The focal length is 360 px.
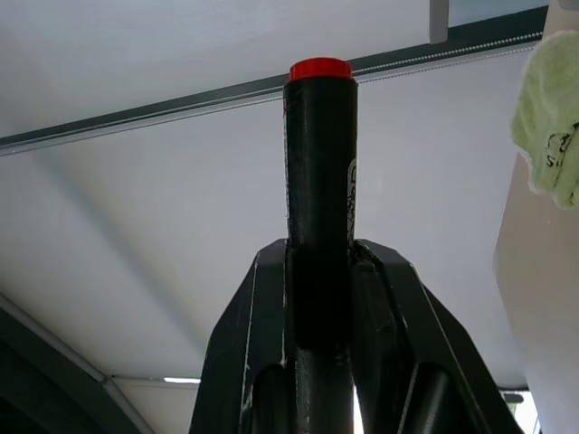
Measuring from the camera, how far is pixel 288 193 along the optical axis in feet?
0.291

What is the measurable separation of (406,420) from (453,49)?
0.600m

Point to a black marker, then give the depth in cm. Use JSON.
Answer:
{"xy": [318, 182], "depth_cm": 8.1}

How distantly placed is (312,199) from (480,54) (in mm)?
582

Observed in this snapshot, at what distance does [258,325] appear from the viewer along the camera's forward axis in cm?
6.3

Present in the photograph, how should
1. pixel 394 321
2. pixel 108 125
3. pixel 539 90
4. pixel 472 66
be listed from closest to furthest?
pixel 394 321 → pixel 539 90 → pixel 472 66 → pixel 108 125

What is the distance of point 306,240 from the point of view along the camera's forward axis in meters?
0.085

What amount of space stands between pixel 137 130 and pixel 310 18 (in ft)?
1.402

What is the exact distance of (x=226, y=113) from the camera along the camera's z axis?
27.06 inches

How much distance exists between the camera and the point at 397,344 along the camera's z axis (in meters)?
0.062

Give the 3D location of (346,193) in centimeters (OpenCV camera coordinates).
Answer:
(1.4, -0.6, 8.4)

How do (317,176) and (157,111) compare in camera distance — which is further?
(157,111)

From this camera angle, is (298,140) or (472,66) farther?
(472,66)

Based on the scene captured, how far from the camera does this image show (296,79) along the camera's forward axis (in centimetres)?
8.0

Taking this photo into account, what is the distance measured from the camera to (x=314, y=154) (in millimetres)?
80

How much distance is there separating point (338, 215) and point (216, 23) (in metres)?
0.623

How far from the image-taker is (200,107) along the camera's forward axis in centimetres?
69.8

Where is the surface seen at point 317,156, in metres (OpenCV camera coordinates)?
(0.007, -0.013, 0.080)
